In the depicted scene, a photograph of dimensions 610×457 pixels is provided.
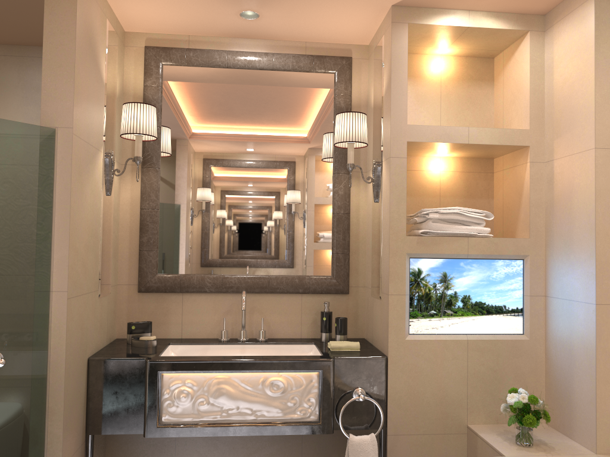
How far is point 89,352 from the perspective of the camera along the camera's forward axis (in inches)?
91.5

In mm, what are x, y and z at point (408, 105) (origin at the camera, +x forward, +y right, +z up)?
(2869, 565, 671)

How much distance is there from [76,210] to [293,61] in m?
1.43

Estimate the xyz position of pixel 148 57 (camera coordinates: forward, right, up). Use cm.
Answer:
(281, -83, 91)

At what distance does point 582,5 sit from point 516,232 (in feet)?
3.48

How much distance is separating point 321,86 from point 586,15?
1.30 meters

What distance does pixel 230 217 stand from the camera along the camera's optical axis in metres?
2.85

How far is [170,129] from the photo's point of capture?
283 centimetres

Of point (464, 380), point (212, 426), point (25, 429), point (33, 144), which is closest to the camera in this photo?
point (212, 426)

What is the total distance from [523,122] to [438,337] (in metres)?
1.13

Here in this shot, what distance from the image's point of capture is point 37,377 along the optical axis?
12.2 ft

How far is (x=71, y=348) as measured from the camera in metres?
2.09

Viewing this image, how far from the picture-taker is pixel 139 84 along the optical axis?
284cm

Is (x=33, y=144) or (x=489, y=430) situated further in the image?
(x=33, y=144)

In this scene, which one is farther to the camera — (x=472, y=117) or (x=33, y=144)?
(x=33, y=144)

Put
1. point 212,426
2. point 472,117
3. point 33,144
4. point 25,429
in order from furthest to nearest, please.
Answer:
1. point 33,144
2. point 25,429
3. point 472,117
4. point 212,426

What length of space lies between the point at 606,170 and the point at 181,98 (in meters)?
2.07

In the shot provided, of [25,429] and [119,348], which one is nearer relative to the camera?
[119,348]

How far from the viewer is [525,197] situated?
2569 millimetres

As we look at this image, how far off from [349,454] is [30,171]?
3745 millimetres

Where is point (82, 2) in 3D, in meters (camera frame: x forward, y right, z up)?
(2.13, -0.90, 0.91)

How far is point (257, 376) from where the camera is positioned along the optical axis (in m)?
2.34

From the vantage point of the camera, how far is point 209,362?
2.29 m
